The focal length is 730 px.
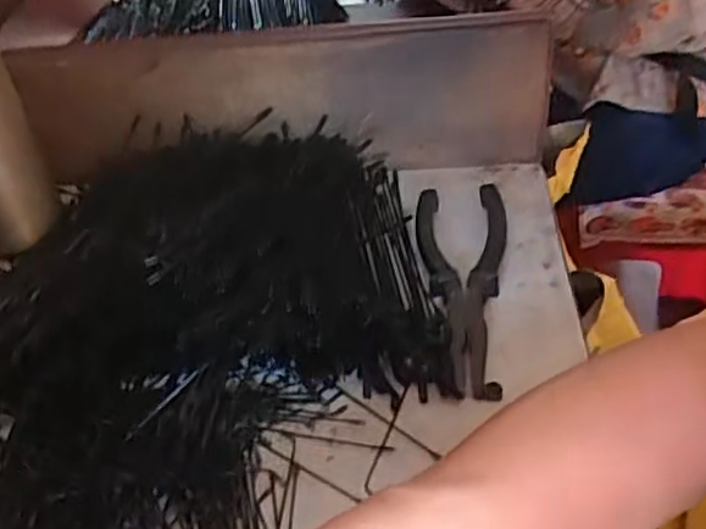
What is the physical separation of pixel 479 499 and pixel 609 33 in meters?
0.691

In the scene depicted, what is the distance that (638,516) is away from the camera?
287 mm

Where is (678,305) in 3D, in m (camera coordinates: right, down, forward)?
(0.633, 0.080, 1.461)

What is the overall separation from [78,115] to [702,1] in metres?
0.620

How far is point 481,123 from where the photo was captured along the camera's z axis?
0.557 metres

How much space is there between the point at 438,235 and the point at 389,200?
0.164 ft

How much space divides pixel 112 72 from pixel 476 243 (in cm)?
29.4

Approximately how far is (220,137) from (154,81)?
67mm

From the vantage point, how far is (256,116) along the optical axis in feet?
1.852

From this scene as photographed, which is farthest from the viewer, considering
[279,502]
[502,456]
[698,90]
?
[698,90]

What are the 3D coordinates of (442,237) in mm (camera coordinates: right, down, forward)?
(61, -19, 509)

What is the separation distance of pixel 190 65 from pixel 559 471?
38.8 centimetres

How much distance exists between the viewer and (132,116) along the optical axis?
1.836 feet

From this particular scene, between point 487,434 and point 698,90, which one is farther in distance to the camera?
point 698,90

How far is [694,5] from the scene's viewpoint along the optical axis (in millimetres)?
767

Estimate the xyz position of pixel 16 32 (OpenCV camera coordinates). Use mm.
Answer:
(-363, -250, 777)

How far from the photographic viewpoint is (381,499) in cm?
25.2

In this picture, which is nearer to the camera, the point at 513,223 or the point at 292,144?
the point at 513,223

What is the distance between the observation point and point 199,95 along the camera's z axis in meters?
0.549

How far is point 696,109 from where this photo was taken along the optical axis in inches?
33.88

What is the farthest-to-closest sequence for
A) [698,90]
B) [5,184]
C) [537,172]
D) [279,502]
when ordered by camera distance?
[698,90] → [537,172] → [5,184] → [279,502]

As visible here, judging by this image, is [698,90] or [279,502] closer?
[279,502]

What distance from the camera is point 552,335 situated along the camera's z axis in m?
0.438
